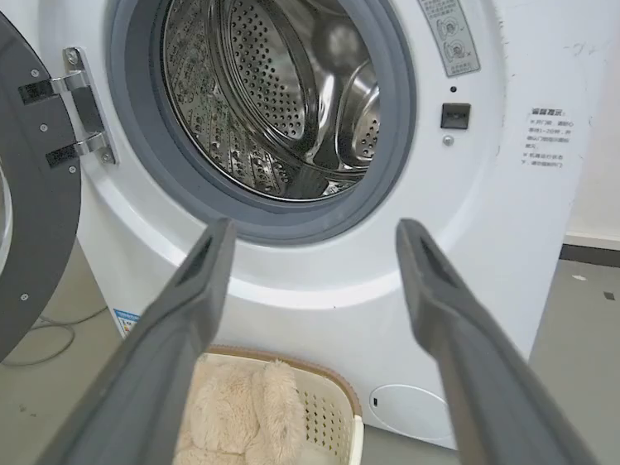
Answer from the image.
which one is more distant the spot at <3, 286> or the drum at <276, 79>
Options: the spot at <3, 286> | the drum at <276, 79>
the drum at <276, 79>
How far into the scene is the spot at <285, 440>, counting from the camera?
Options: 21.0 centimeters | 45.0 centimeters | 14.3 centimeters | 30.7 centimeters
45.0 centimeters
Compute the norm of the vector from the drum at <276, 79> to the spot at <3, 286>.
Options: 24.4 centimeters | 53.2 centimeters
53.2 centimeters
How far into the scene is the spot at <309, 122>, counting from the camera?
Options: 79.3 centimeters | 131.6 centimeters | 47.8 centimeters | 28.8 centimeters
79.3 centimeters
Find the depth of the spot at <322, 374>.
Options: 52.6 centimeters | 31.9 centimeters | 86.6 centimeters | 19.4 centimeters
52.6 centimeters
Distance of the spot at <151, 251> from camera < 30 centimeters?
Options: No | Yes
No
